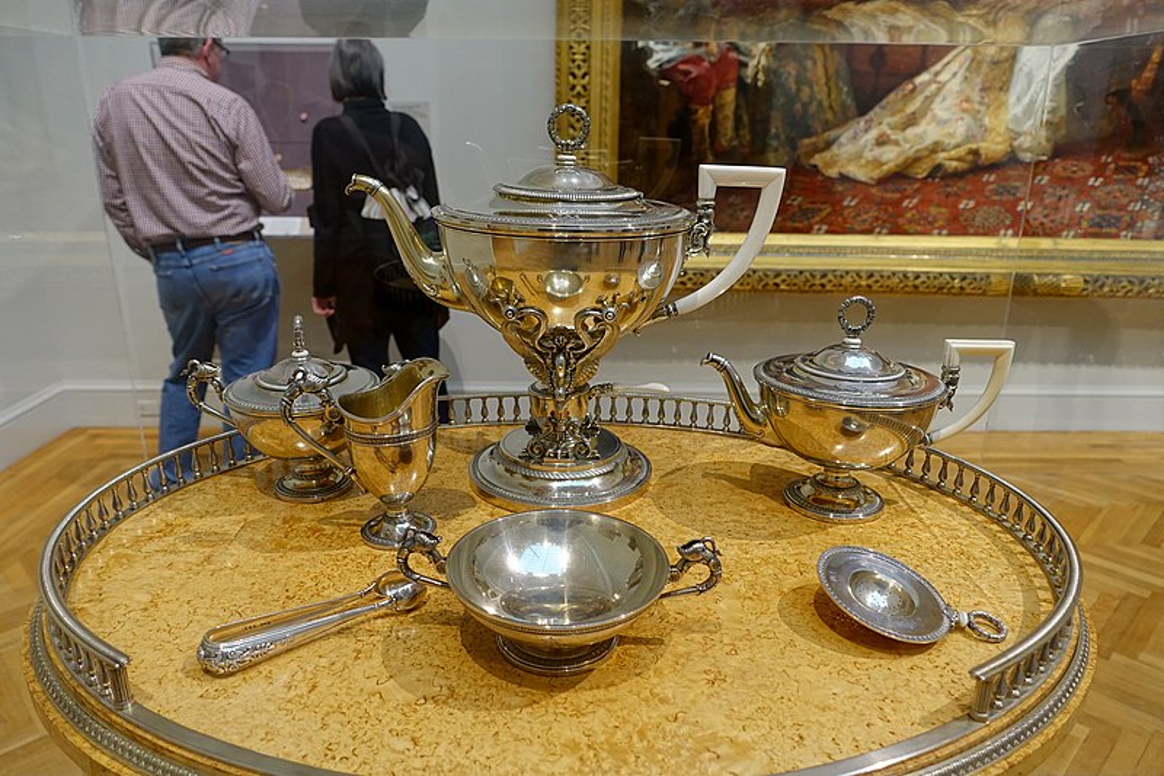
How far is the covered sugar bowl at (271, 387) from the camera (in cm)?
75.1
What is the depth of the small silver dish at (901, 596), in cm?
59.6
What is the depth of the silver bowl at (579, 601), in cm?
55.7
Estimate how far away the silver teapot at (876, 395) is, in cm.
72.6
